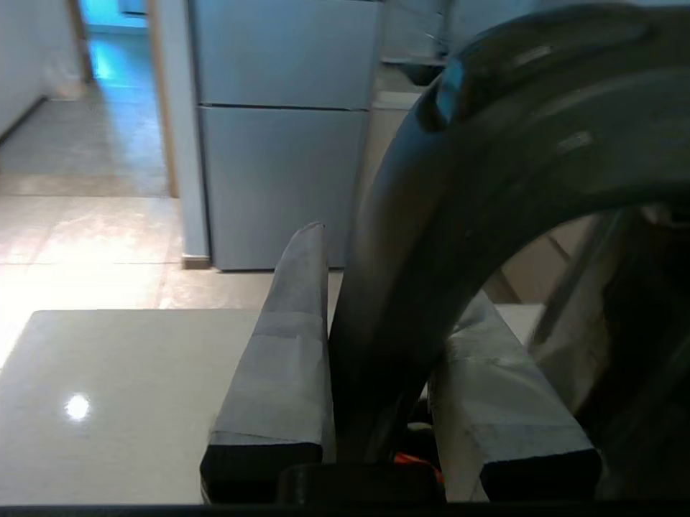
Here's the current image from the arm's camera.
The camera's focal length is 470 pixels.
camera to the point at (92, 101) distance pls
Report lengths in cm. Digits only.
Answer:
351.0
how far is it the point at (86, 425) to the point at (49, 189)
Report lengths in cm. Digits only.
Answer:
237.2
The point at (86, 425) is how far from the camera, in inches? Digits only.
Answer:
23.6
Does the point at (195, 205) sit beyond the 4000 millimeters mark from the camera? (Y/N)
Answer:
N
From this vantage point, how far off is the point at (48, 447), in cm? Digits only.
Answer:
56.9
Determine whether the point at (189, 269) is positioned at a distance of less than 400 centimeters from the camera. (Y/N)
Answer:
Y
